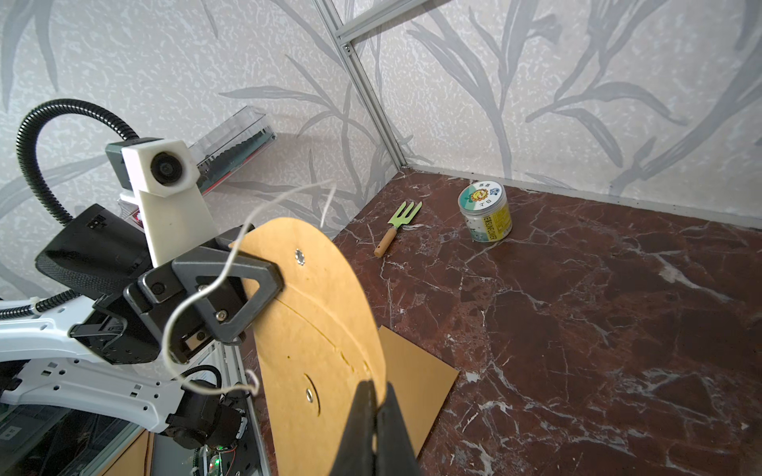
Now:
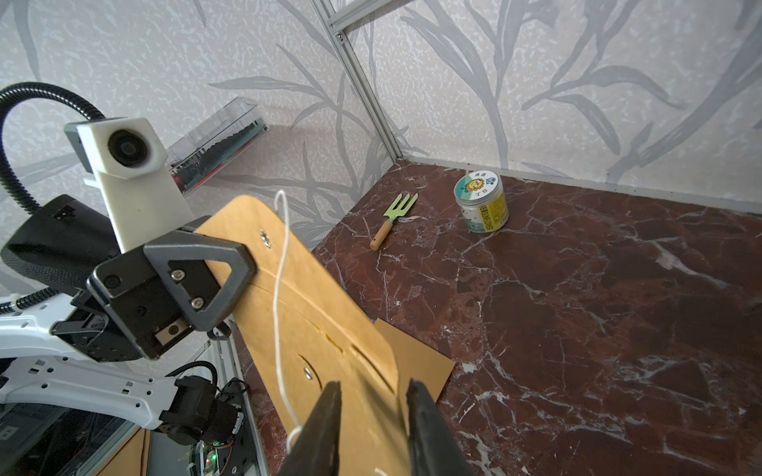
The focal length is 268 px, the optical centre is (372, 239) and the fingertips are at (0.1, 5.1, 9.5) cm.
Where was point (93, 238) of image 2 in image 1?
[121, 247]
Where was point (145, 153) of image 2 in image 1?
[180, 172]
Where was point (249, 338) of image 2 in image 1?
[261, 350]
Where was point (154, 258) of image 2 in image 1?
[182, 274]
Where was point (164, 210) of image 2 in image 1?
[193, 224]
